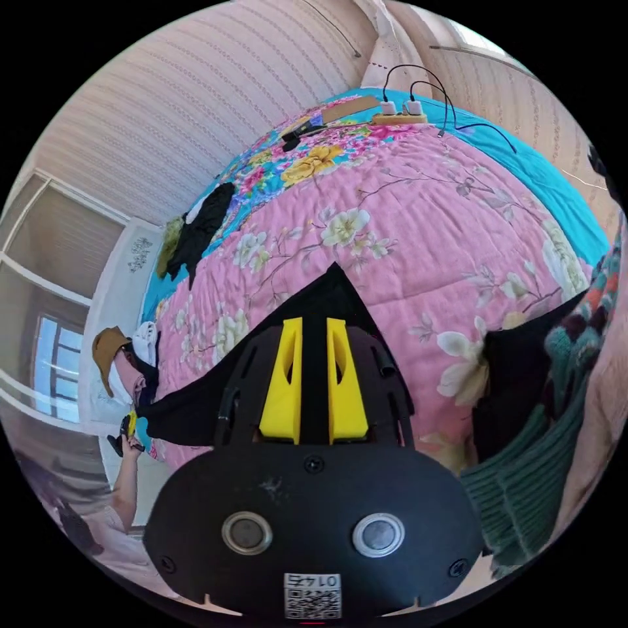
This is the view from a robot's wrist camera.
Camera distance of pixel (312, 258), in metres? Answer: 0.303 m, roughly.
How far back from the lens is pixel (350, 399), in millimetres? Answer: Somewhere near 69 mm.
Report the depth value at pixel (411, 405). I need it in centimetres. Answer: Pixel (411, 405) sits about 17.4 cm away.
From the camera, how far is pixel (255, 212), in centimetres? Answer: The depth is 47.0 cm.
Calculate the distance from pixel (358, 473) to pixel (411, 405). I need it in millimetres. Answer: 173 mm or so.
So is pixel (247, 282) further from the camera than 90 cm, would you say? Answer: no
